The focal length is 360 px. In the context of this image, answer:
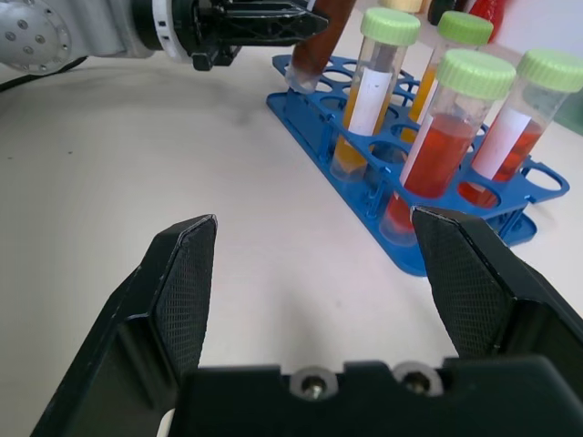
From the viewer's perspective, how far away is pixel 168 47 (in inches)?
10.42

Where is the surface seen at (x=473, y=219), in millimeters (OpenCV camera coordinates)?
(43, 0, 81)

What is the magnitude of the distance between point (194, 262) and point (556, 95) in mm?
219

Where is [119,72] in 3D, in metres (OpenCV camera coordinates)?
(-0.168, -0.149, 0.365)

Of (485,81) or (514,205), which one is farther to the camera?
(514,205)

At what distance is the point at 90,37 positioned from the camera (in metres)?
0.264

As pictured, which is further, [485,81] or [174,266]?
[485,81]

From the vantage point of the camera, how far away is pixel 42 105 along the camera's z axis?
30.2 cm

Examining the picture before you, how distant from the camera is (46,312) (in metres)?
0.175

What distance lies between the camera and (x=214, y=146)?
29.7 centimetres

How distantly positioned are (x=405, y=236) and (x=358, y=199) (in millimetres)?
49

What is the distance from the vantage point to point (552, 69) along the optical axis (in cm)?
19.2

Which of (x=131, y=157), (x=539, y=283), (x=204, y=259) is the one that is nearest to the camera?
(x=539, y=283)

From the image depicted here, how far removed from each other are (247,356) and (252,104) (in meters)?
0.260

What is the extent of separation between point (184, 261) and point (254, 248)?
0.147m

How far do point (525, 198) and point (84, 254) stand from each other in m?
0.271

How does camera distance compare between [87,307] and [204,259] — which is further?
[87,307]

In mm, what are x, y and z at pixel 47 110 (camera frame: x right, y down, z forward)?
(-197, -90, 298)

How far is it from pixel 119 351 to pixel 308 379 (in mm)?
31

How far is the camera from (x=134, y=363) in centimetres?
6.2

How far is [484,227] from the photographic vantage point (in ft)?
0.256

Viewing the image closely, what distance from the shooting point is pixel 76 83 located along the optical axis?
1.105 ft

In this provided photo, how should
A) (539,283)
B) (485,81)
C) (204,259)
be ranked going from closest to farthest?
(539,283)
(204,259)
(485,81)
